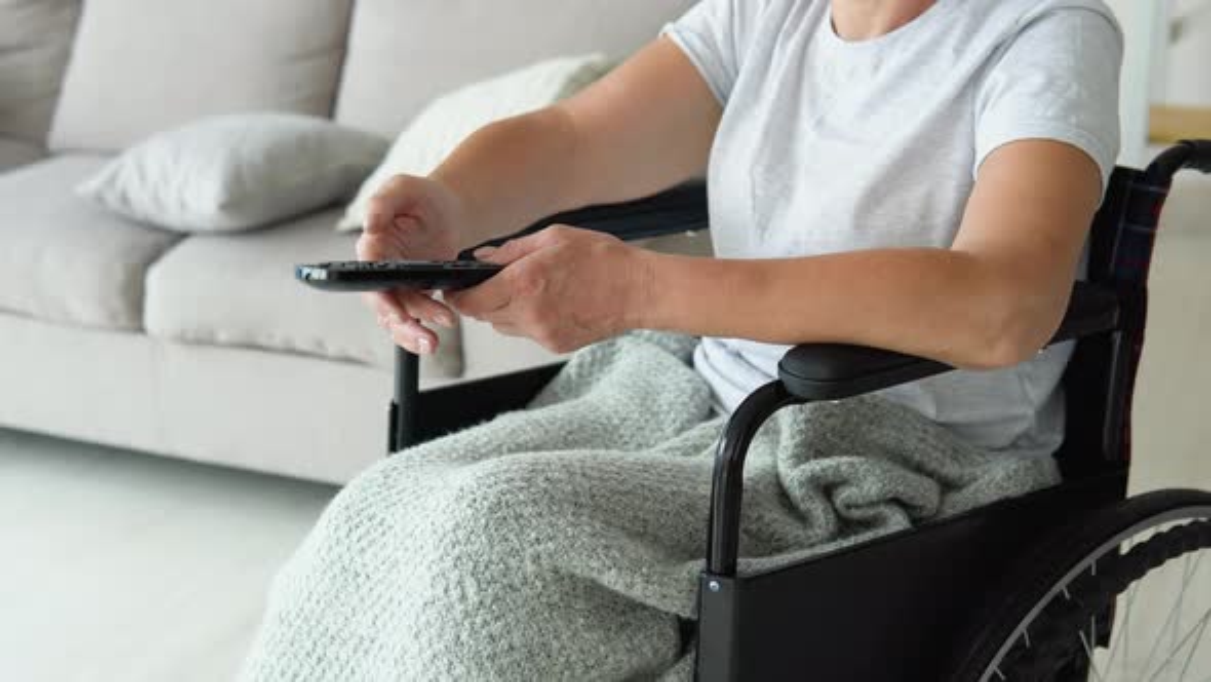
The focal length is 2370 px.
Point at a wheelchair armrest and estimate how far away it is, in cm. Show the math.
Location: (910, 368)
Opposite edges: (783, 381), (1115, 307)
Size in the image = sqrt((1115 - 783)**2 + (381 - 307)**2) = 340 px
Real size ~ 26.7 cm
Depth = focal length * real size / size in the image = 2370 * 26.7 / 340 = 186.1 cm
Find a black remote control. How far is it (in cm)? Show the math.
Location: (395, 276)
Opposite edges: (296, 276), (501, 268)
Size in the image = sqrt((501 - 296)**2 + (276 - 268)**2) = 205 px
Real size ~ 16.5 cm
Depth = focal length * real size / size in the image = 2370 * 16.5 / 205 = 190.8 cm
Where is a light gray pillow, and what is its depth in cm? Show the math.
Location: (237, 171)
Opposite edges: (81, 192), (384, 150)
Size in the image = sqrt((384 - 81)**2 + (192 - 150)**2) = 306 px
Real size ~ 44.2 cm
Depth = focal length * real size / size in the image = 2370 * 44.2 / 306 = 342.3 cm
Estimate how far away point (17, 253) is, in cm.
346.8
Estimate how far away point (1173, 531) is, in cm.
209.1
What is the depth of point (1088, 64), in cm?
202.0
